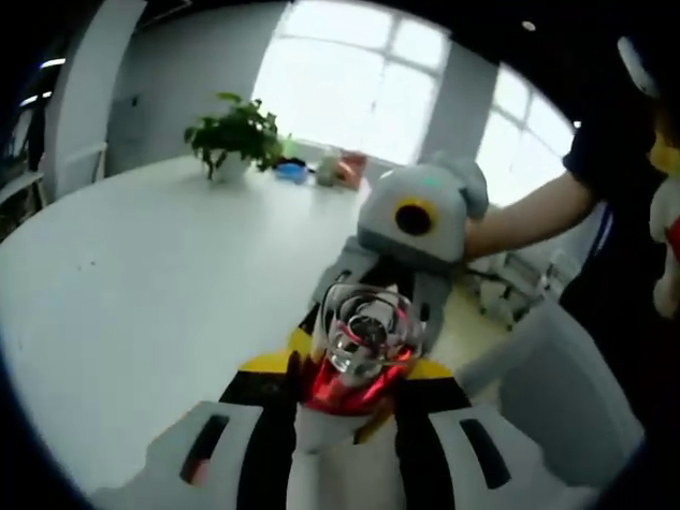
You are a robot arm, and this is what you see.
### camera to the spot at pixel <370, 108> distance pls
1.93 m

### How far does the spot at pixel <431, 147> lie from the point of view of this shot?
2.07 m

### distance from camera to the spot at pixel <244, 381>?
0.08 m

